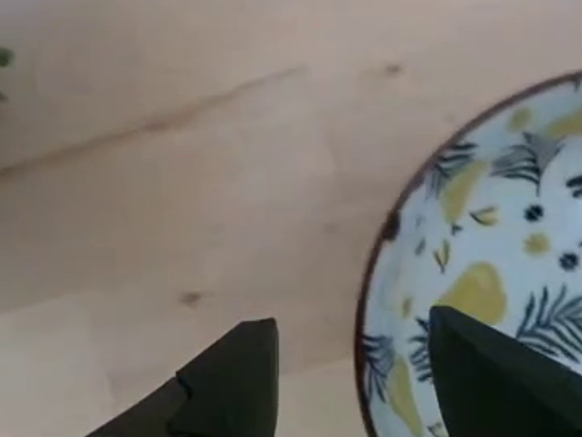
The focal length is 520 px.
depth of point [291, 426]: 0.173 m
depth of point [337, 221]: 0.175 m
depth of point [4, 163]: 0.183 m
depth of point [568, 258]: 0.156 m
